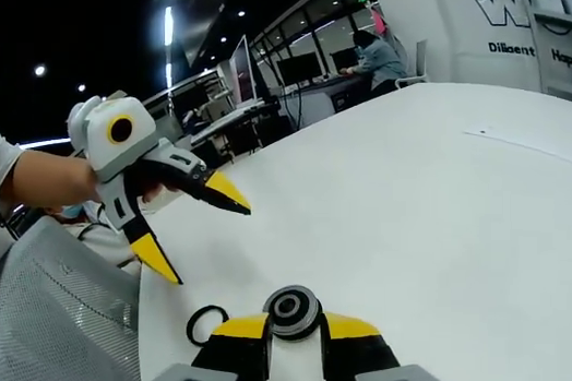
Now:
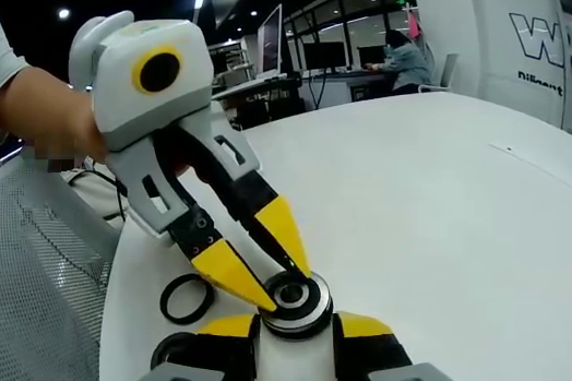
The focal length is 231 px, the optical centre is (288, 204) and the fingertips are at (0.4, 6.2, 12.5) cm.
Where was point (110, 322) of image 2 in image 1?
[146, 357]
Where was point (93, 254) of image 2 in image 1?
[114, 300]
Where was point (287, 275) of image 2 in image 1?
[283, 291]
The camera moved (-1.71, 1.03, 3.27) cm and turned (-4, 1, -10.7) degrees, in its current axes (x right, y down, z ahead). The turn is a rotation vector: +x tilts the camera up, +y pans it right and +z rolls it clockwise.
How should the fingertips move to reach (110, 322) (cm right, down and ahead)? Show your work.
In image 1: (146, 357)
Lens distortion: too large to triangulate
Depth by eye ~ 13.1 cm
Right of the camera ~ -14.9 cm
Down from the camera ~ 9.9 cm
Offset = (right, down, depth) - fingertips = (-14.9, 9.9, 13.1) - (0.4, 6.2, 12.5) = (-15.3, 3.7, 0.6) cm
Between the fingers? no
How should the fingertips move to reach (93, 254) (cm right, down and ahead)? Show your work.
In image 1: (114, 300)
Lens distortion: too large to triangulate
Depth by eye ~ 19.8 cm
Right of the camera ~ -23.5 cm
Down from the camera ~ 6.1 cm
Offset = (right, down, depth) - fingertips = (-23.5, 6.1, 19.8) - (0.4, 6.2, 12.5) = (-23.9, -0.1, 7.3) cm
Between the fingers? no
